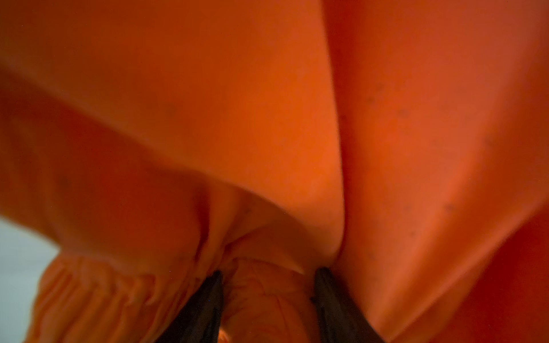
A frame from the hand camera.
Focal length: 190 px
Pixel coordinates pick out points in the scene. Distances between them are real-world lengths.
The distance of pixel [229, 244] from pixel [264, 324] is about 3.5 cm.
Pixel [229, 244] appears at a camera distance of 8.9 cm.
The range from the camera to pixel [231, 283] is 9.1 cm.
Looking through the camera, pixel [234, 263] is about 9.1 cm away.
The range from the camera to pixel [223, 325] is 8.7 cm.
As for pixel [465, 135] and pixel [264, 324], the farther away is pixel [264, 324].
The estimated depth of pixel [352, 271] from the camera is 8.6 cm.
